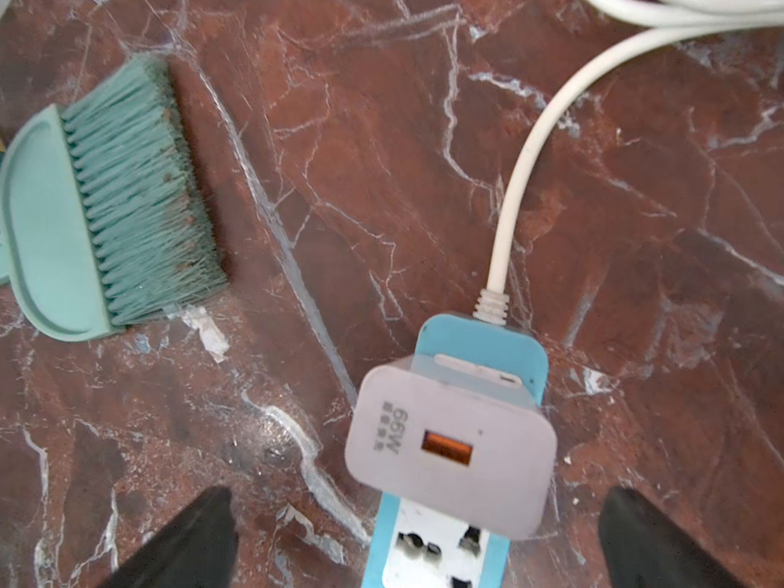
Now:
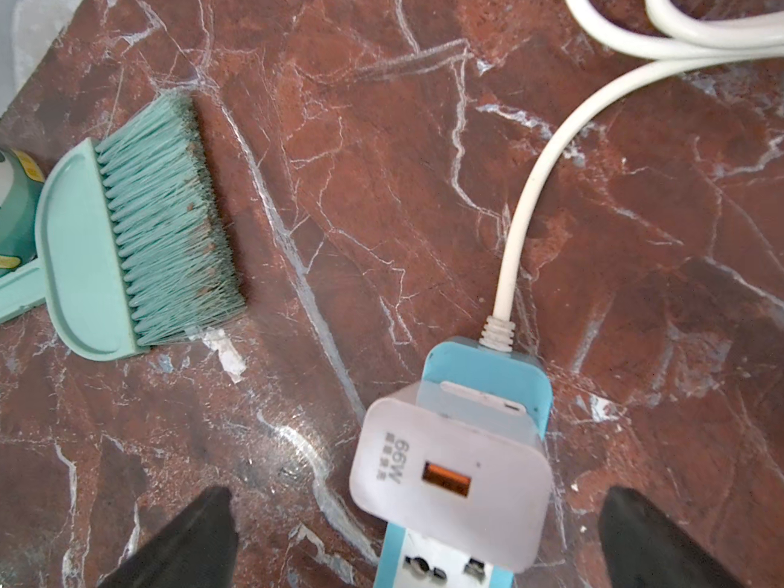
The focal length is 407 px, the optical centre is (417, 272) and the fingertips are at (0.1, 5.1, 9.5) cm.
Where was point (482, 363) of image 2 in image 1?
[477, 335]
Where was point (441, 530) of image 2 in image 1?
[441, 500]
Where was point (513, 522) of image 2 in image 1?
[515, 489]
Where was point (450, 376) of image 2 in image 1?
[444, 349]
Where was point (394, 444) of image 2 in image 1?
[392, 413]
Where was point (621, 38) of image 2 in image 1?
[618, 4]
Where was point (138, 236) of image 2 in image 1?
[110, 209]
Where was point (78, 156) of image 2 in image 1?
[43, 123]
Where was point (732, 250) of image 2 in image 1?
[724, 221]
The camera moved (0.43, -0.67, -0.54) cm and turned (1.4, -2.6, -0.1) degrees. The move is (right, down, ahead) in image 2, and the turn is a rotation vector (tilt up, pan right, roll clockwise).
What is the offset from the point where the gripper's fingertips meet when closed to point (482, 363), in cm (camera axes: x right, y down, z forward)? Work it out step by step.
In image 1: (477, 335)
Lens distortion: small, but non-square pixels can throw off triangulation
Depth ≈ 15.5 cm
Right of the camera ≈ 2.5 cm
Down from the camera ≈ 3.3 cm
From the fingertips = (right, down, depth) - fingertips = (2.5, 3.3, 15.5) - (0.1, 5.1, 9.5) = (2.4, -1.8, 6.0) cm
Between the fingers? no
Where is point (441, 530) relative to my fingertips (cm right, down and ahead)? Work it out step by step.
In image 1: (441, 500)
Lens distortion: small
With the camera's turn undone = (441, 500) rotated by (-1.4, 2.6, 0.1) degrees = (460, 514)
Shift in x = 460 - 441 = 19 px
Pixels from centre = 460 - 417 = 43 px
Depth = (focal length × move right - pixels from centre × move ahead) / shift = (407 × 0.43 - 43 × (-0.54)) / 19 = (175.01 - (-23.22)) / 19 = 198.23 / 19 = 10.4 cm
Right of the camera ≈ 0.6 cm
Down from the camera ≈ 6.2 cm
From the fingertips = (right, down, depth) - fingertips = (0.6, 6.2, 10.4) - (0.1, 5.1, 9.5) = (0.5, 1.1, 0.9) cm
Between the fingers? maybe
